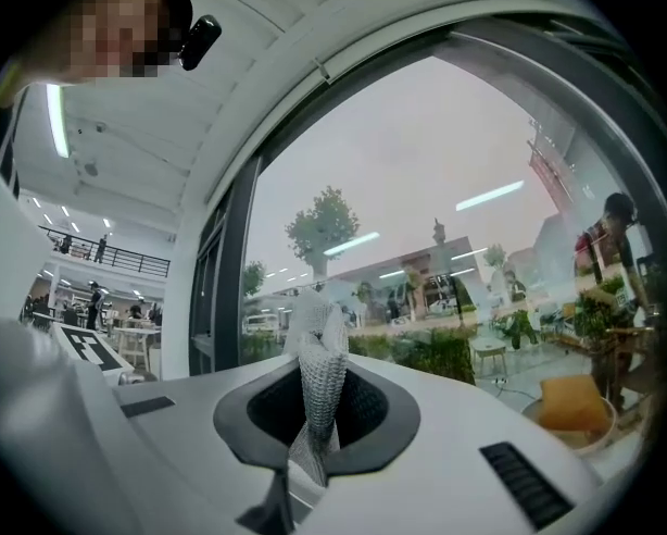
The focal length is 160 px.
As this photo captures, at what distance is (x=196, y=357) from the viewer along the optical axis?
41.60 inches

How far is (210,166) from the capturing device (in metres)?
1.183

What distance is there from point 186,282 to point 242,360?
1.111 m

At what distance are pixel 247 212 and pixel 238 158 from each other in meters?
0.465

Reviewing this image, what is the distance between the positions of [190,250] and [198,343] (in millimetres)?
922

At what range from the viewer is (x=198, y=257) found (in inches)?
50.46

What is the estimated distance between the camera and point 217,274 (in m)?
0.712

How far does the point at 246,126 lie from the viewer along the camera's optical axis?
36.00 inches

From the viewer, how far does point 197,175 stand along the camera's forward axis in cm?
125.6

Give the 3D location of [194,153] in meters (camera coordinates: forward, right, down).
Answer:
(1.116, -1.352, -1.124)

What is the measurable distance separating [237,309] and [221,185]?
1.131 m

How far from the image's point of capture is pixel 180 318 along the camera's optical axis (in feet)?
3.596

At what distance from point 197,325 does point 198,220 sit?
1081mm

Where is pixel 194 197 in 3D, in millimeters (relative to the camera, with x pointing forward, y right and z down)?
(1425, -1553, -794)

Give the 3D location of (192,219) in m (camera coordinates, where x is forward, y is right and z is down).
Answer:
(1.364, -1.475, -0.512)

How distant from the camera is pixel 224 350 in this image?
0.632 meters

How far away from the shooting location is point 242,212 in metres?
0.907
